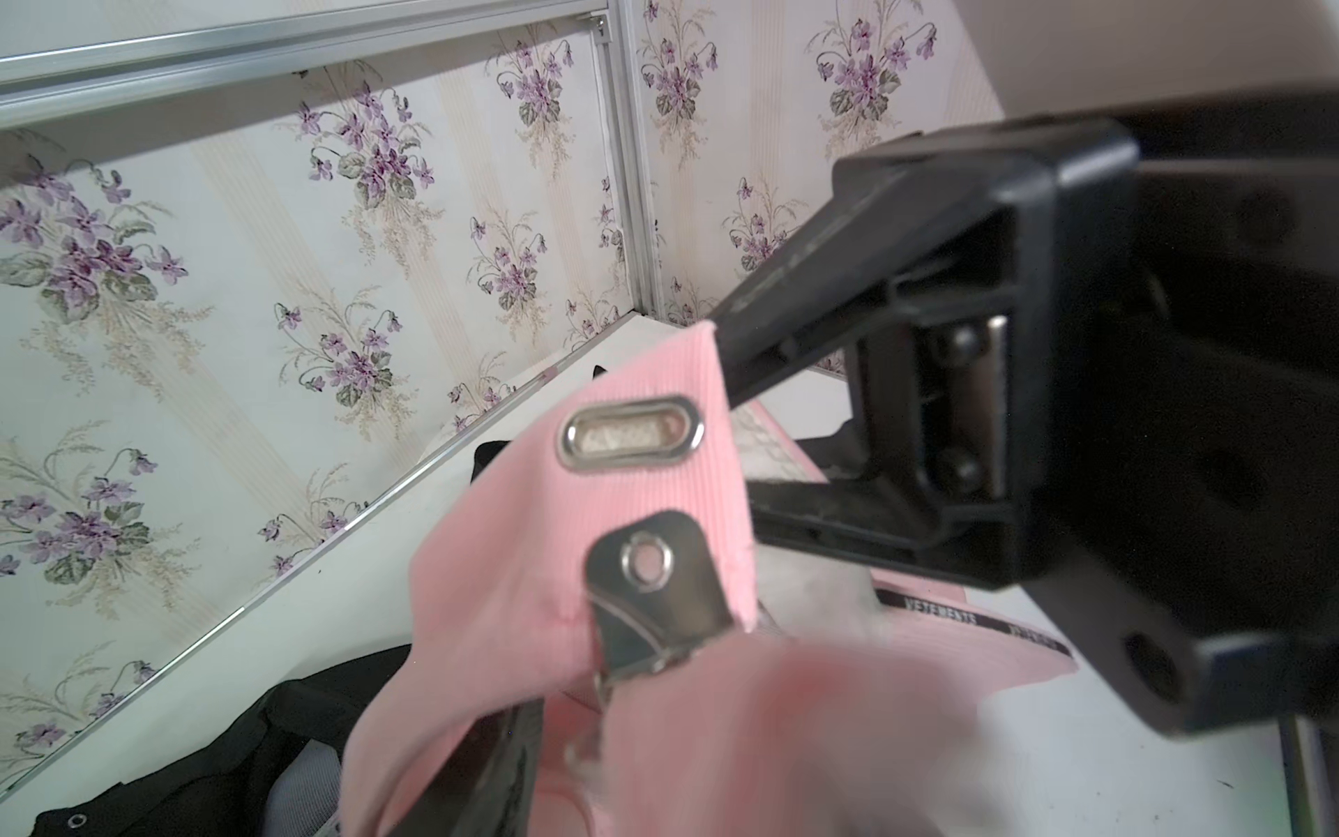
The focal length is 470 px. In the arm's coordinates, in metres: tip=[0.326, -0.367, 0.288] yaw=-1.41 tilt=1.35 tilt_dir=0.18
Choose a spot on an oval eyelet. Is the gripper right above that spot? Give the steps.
Oval eyelet: pixel (629, 434)
Where the gripper would land: (661, 678)
Offset right in the picture: about 0.001 m
Offset up in the picture: about 0.011 m
Picture right, in the arm's axes = (cos(yaw), sin(yaw)) = (cos(-1.41), sin(-1.41)) = (0.160, -0.987)
Picture up, in the arm's axes = (-sin(yaw), cos(yaw)) = (0.987, 0.160)
Move = offset right * picture right + offset up * picture up = 0.001 * (0.160, -0.987) + 0.011 * (0.987, 0.160) = (0.011, 0.001) m
Target = tip + move = (0.326, -0.367) + (0.011, 0.001) = (0.337, -0.366) m
Distance to move = sqrt(0.011^2 + 0.001^2) = 0.011 m
Lined up (within 0.02 m)? 0.011 < 0.02, so yes
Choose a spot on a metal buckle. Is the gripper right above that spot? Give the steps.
Metal buckle: pixel (657, 580)
Where the gripper would land: (661, 678)
Offset right in the picture: about 0.004 m
Offset up in the picture: about -0.008 m (as if seen from straight overhead; perspective puts the point's pixel above the landing spot)
Picture right, in the arm's axes = (cos(yaw), sin(yaw)) = (cos(-1.41), sin(-1.41)) = (0.160, -0.987)
Picture up, in the arm's axes = (-sin(yaw), cos(yaw)) = (0.987, 0.160)
Move = offset right * picture right + offset up * picture up = 0.004 * (0.160, -0.987) + (-0.008) * (0.987, 0.160) = (-0.007, -0.005) m
Target = tip + move = (0.326, -0.367) + (-0.007, -0.005) = (0.319, -0.372) m
Distance to move = sqrt((-0.007)^2 + (-0.005)^2) = 0.009 m
Lined up (within 0.02 m)? 0.009 < 0.02, so yes
